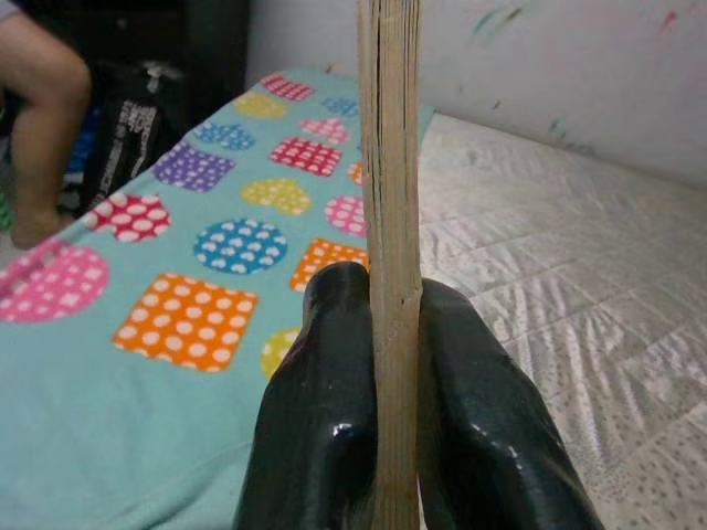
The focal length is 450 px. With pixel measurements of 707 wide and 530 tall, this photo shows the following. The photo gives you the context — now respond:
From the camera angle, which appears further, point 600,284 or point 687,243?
point 687,243

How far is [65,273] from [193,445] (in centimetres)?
29.5

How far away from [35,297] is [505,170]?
3.254 ft

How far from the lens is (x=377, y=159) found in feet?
0.245

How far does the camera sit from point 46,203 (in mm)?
1017

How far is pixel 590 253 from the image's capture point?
883 millimetres

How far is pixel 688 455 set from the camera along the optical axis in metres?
0.536

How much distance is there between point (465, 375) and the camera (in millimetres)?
63

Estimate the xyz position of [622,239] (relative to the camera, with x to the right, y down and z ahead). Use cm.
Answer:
(56.3, -5.0, 96.6)

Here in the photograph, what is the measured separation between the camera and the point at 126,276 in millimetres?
571

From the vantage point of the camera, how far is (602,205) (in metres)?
1.089

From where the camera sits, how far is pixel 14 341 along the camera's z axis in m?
0.463

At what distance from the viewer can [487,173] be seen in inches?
42.72

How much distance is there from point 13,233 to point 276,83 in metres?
0.726

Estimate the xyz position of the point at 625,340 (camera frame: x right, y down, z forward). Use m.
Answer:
(0.404, 0.119, 0.684)

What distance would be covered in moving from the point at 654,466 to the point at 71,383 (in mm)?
631

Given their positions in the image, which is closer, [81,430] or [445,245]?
[81,430]

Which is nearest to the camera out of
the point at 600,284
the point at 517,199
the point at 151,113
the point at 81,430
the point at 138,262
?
the point at 81,430

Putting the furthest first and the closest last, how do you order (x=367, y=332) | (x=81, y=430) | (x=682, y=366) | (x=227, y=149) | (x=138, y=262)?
(x=227, y=149)
(x=682, y=366)
(x=138, y=262)
(x=81, y=430)
(x=367, y=332)

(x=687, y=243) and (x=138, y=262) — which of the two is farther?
(x=687, y=243)

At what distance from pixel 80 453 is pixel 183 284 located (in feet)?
0.783

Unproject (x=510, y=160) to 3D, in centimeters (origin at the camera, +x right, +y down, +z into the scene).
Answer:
(39.8, -26.9, 118.9)

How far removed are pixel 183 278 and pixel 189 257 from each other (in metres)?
0.045
